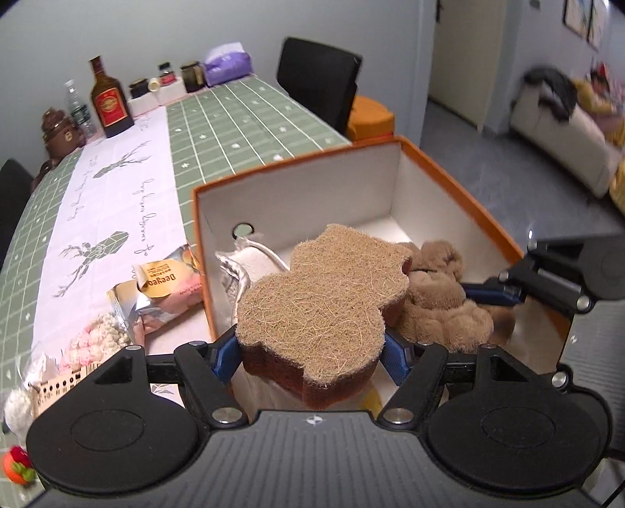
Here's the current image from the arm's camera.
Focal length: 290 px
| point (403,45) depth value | 0.979m |
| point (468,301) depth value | 0.165m |
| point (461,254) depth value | 0.241m |
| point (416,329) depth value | 0.164m |
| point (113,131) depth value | 0.615m |
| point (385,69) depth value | 1.052m |
